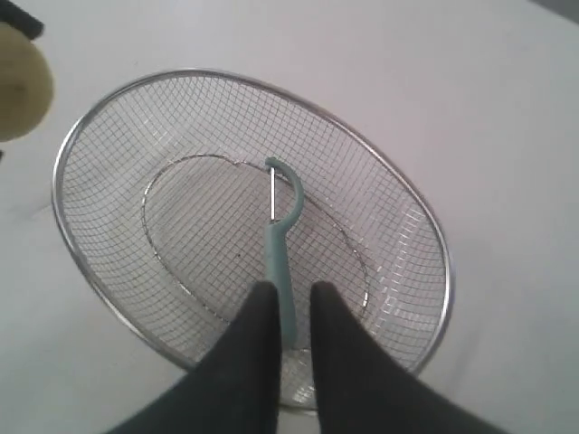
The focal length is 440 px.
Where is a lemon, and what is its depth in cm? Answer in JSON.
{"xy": [18, 81], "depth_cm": 18.9}
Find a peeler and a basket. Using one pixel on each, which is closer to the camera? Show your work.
Peeler: pixel (278, 245), depth ≈ 36.3 cm
Basket: pixel (443, 262), depth ≈ 31.2 cm
Depths: 31.2 < 36.3
Closer to the camera: basket
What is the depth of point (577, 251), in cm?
39.2
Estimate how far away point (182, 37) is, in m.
0.473
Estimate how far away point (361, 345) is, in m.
0.084
